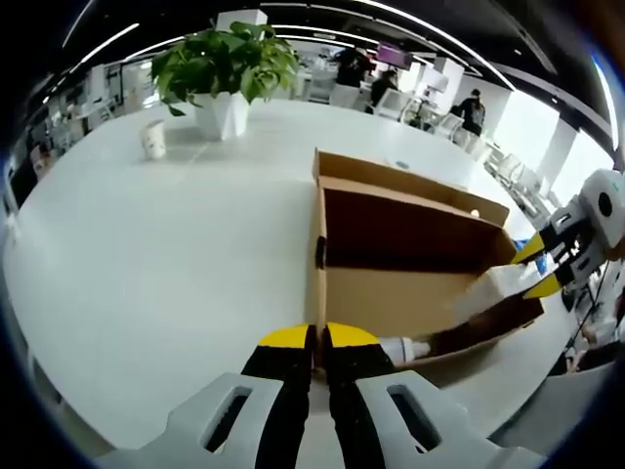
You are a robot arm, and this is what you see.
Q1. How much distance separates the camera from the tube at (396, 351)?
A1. 15.4 centimeters

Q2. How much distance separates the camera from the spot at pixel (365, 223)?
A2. 20.8 centimeters

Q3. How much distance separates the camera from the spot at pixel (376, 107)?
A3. 218.5 centimeters

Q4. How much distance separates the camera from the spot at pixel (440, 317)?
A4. 20.0 centimeters

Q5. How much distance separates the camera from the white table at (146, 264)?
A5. 19.0 centimeters

